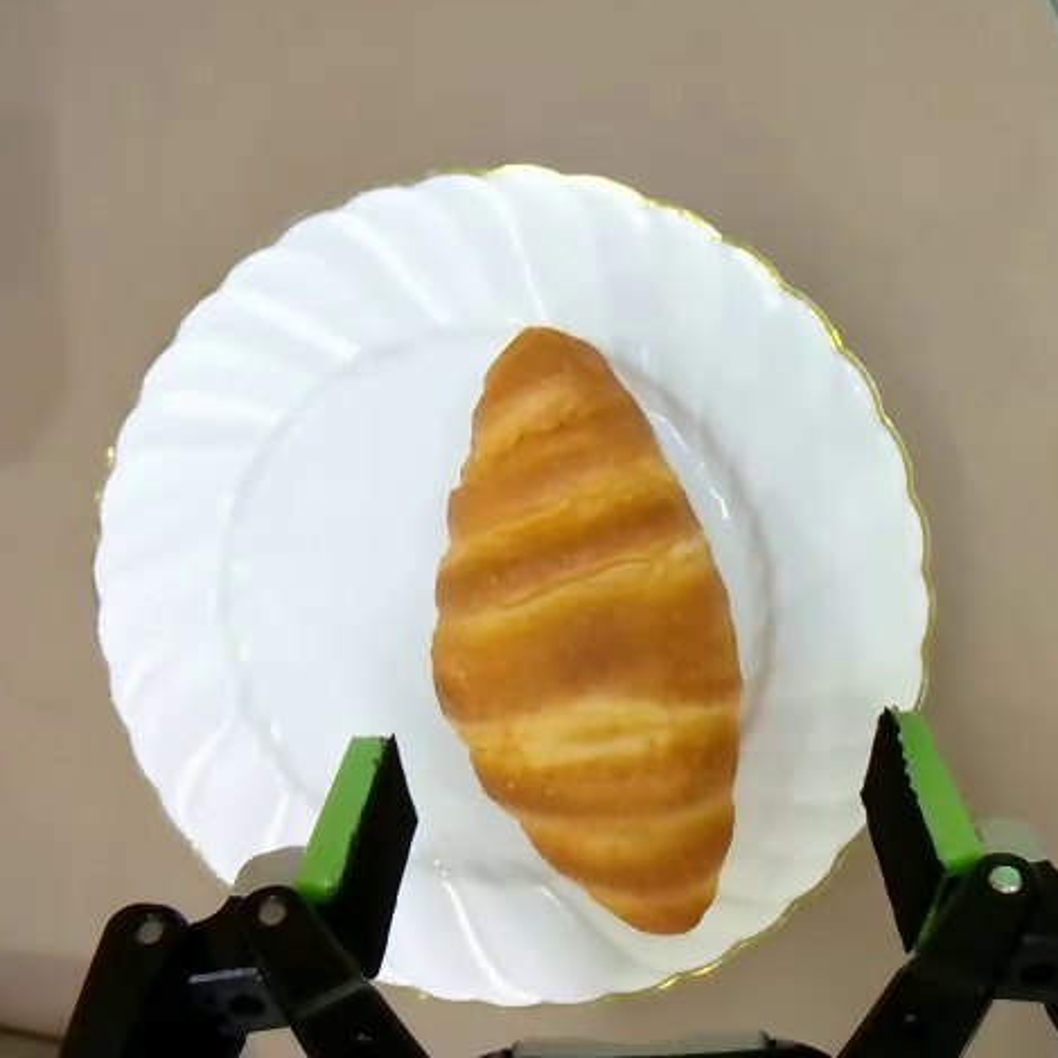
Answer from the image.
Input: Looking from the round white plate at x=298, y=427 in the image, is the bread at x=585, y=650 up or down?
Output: down
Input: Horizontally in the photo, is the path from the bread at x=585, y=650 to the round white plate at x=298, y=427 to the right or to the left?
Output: left
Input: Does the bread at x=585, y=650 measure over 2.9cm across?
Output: yes
